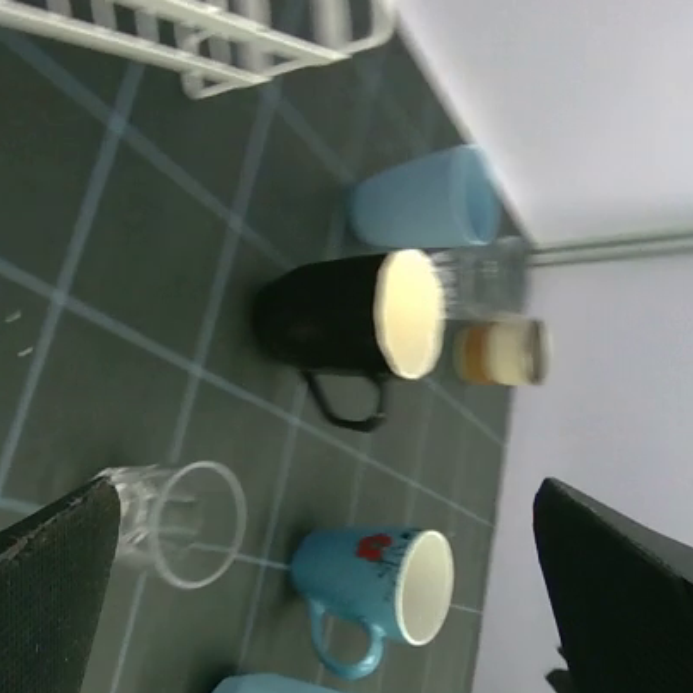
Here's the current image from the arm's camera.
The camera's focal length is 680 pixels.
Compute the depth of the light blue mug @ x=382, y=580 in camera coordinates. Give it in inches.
approx. 18.0 in
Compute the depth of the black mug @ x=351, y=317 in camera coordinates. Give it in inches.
approx. 16.4 in
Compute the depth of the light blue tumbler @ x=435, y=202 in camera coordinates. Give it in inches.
approx. 20.5 in
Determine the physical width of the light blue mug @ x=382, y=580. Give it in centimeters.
approx. 10.7 cm
